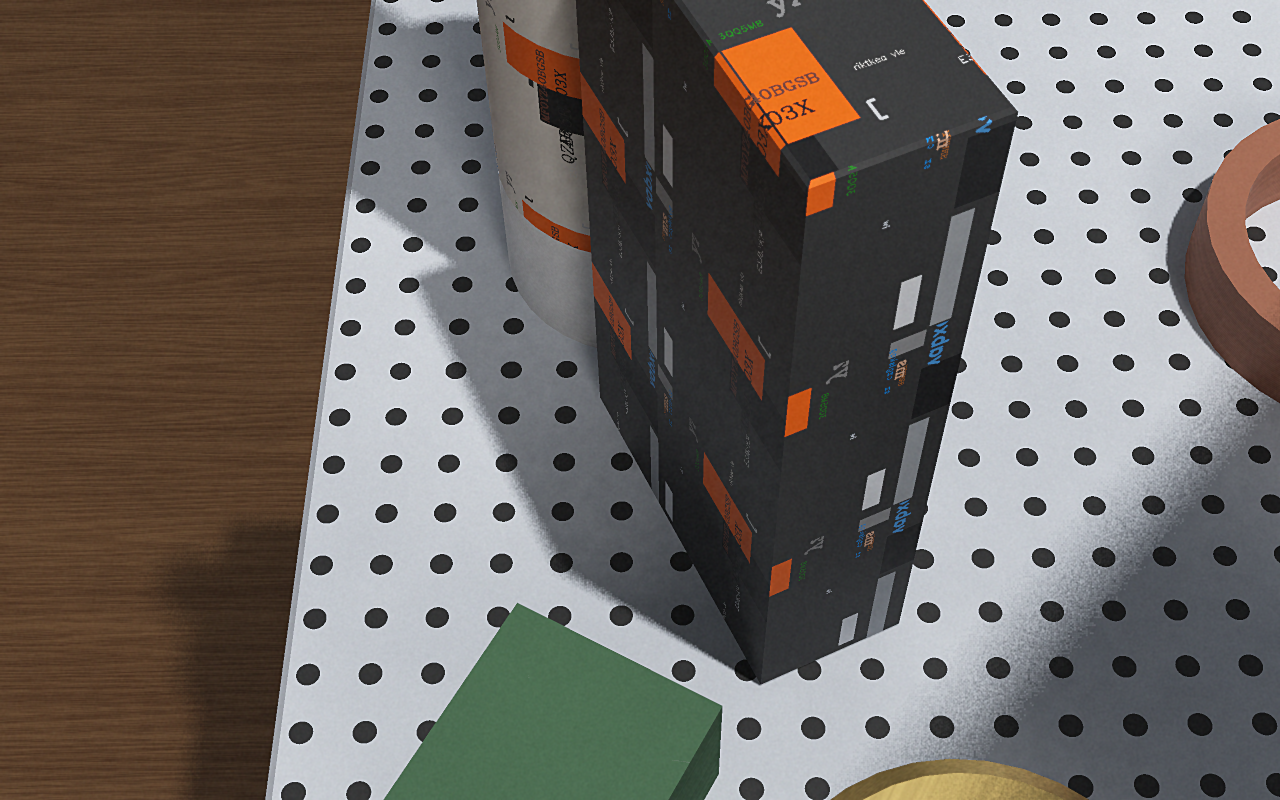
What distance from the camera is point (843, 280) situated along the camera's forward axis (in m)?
0.280

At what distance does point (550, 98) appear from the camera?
385 millimetres

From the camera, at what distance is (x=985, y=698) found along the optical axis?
395 mm

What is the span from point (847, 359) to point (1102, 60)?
26.1 cm

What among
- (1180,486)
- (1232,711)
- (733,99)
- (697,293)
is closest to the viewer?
(733,99)

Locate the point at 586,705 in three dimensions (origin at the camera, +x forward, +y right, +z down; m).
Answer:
(0.356, -0.011, 0.065)

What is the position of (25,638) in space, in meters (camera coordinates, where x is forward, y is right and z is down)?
(1.347, -0.493, 0.191)

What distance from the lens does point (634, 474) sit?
0.433 m

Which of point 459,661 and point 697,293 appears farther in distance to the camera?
point 459,661

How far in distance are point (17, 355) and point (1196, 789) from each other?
1.330 m

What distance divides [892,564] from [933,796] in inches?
4.99

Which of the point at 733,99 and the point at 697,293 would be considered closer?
the point at 733,99

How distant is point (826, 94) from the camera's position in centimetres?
26.7

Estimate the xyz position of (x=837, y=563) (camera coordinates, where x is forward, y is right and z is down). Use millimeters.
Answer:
(364, 43, 36)

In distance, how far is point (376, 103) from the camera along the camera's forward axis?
1.681 feet

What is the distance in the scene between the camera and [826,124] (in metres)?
0.263

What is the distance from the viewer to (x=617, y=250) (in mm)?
375

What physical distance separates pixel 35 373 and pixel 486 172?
1122mm

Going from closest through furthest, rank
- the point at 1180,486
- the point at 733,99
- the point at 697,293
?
the point at 733,99 < the point at 697,293 < the point at 1180,486

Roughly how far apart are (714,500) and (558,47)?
0.106m

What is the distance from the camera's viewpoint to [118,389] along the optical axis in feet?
4.885

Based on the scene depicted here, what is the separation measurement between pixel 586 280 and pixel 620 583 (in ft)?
0.260
